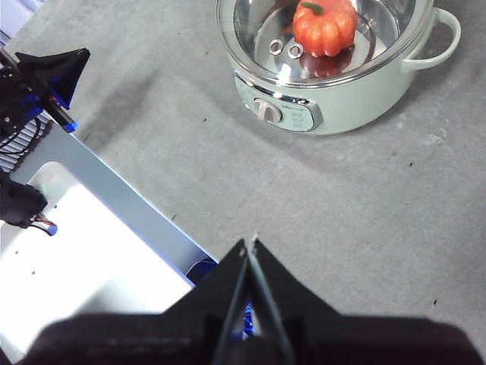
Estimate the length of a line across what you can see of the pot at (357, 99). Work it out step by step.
True size: about 21.2 cm
Opposite edges: (231, 68), (429, 68)
Size in the image = 429 - 231 = 198 px
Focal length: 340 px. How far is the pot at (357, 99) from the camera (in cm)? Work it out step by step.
Distance = focal length * true size / size in the image = 340 * 21.2 / 198 = 36.4 cm
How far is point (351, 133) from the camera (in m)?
0.471
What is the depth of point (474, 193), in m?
0.411
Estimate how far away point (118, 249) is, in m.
0.557
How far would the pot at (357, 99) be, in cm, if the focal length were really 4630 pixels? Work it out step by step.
Distance = focal length * true size / size in the image = 4630 * 21.2 / 198 = 495.7 cm
